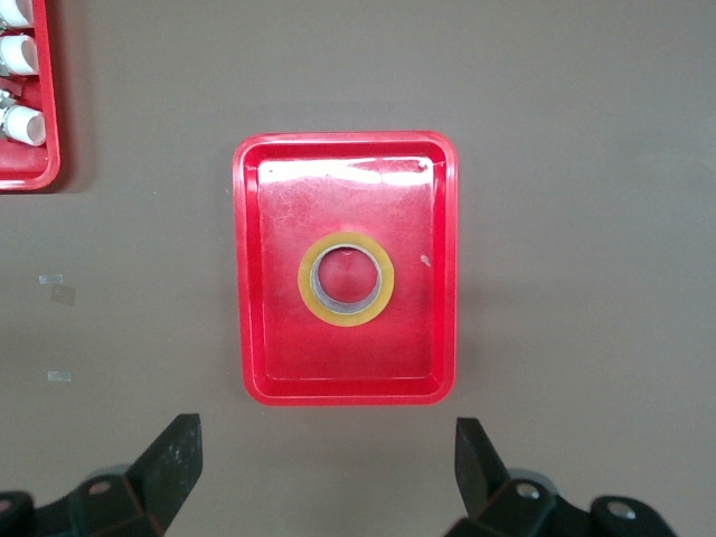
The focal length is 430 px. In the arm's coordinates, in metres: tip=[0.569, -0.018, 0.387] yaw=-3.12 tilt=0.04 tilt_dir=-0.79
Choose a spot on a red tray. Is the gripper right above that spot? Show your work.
Red tray: pixel (369, 198)
Spot straight below the gripper: (357, 289)
Offset right in the picture ≈ 0.017 m
Offset up in the picture ≈ 0.115 m
Picture right, in the arm's axes = (cos(yaw), sin(yaw)) = (cos(-3.12), sin(-3.12)) = (-1.000, -0.022)
Picture up, in the arm's axes = (-sin(yaw), cos(yaw)) = (0.022, -1.000)
Move = offset right × picture right + offset up × picture up = 0.017 × (-1.000, -0.022) + 0.115 × (0.022, -1.000) = (-0.014, -0.115) m
Goal = tip + move = (0.569, -0.018) + (-0.014, -0.115) = (0.555, -0.133) m
Distance to move = √((-0.014)² + (-0.115)²) = 0.116 m
Lined up (within 0.02 m)? 0.116 ≥ 0.02, so no
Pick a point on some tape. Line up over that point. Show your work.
Tape: pixel (341, 313)
Spot straight below the gripper: (357, 289)
Offset right in the picture ≈ -0.017 m
Offset up in the picture ≈ -0.022 m
Picture right, in the arm's axes = (cos(yaw), sin(yaw)) = (cos(-3.12), sin(-3.12)) = (-1.000, -0.022)
Picture up, in the arm's axes = (-sin(yaw), cos(yaw)) = (0.022, -1.000)
Move = offset right × picture right + offset up × picture up = -0.017 × (-1.000, -0.022) + (-0.022) × (0.022, -1.000) = (0.017, 0.022) m
Goal = tip + move = (0.569, -0.018) + (0.017, 0.022) = (0.586, 0.004) m
Distance to move = √(0.017² + 0.022²) = 0.028 m
Already lined up (within 0.02 m)? 0.028 ≥ 0.02, so no
